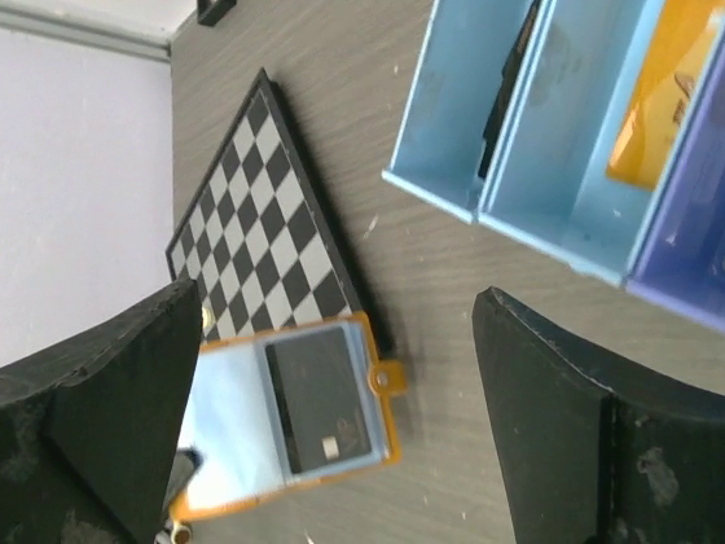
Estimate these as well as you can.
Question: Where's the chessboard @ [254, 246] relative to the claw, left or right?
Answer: left

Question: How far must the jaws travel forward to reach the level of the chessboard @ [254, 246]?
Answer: 26.0 centimeters

